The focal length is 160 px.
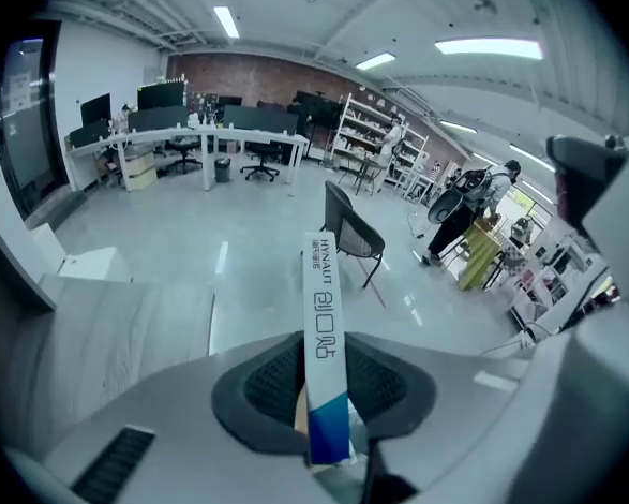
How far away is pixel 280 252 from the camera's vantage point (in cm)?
137.0

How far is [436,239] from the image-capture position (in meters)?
1.975

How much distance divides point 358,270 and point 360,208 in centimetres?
149.1

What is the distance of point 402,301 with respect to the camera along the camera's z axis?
1299 millimetres

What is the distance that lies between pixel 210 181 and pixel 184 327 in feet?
6.920

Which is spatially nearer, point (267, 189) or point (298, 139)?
point (298, 139)

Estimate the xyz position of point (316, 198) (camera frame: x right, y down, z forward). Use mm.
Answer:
(31, -802, 2381)

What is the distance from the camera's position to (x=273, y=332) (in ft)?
2.870

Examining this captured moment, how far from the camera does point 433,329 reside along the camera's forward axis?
113.9 centimetres

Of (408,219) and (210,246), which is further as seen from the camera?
(408,219)

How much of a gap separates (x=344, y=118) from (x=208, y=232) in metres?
4.268

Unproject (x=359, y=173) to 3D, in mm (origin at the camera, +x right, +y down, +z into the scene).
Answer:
(897, -1584, 3008)

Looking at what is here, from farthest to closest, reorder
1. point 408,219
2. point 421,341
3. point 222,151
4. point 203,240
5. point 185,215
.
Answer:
point 222,151 → point 408,219 → point 185,215 → point 203,240 → point 421,341

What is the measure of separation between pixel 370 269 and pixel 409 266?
2.021 ft

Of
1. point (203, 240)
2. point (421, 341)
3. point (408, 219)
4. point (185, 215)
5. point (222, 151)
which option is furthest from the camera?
point (222, 151)

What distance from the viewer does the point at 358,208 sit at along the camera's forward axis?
2537mm

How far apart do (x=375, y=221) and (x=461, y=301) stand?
1.599 metres

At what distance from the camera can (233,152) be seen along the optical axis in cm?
338.9

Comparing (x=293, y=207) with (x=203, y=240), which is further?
(x=293, y=207)

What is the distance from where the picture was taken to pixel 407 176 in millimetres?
4171

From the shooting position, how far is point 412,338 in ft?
3.425

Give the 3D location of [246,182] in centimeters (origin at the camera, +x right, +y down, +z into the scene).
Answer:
(-102.4, -105.0, 226.1)

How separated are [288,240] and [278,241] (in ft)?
0.347
